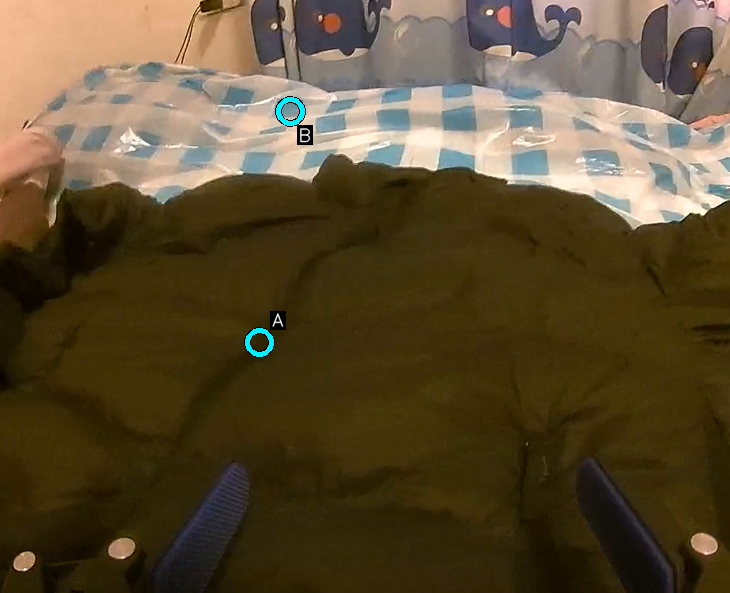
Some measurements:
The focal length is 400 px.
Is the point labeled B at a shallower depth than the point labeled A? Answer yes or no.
no
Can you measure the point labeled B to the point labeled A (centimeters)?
66.8
